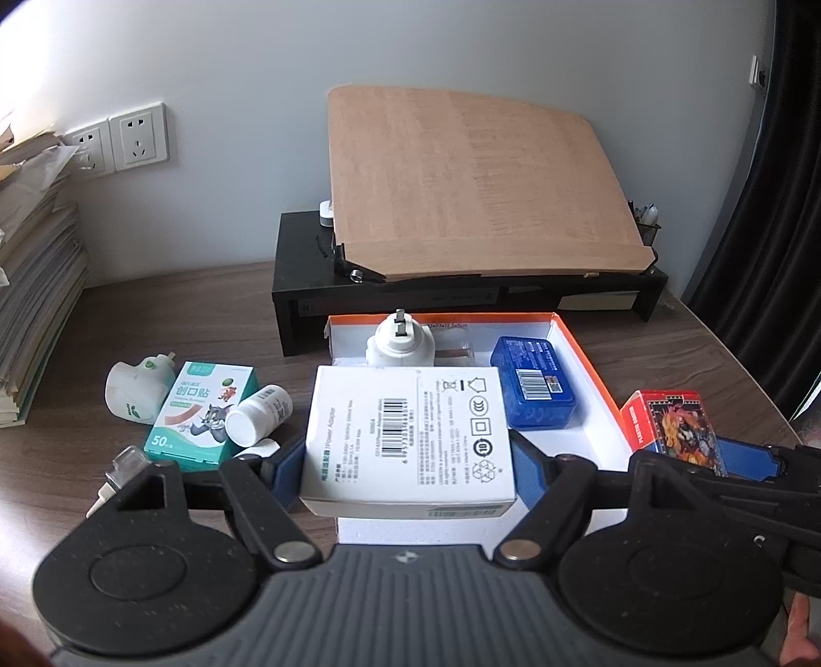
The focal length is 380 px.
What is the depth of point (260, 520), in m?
0.07
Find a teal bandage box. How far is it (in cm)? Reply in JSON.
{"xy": [189, 434], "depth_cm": 24.7}
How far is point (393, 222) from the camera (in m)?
0.35
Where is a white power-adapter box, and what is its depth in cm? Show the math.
Position in the image: (400, 443)
Edge pixels: (306, 442), (509, 443)
Span in the image = sqrt((509 - 306)**2 + (443 - 442)**2) = 203 px
True span ~ 7.4 cm
Depth = focal length * true span / span in the image = 380 * 7.4 / 203 = 13.9 cm
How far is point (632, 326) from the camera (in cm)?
45.8
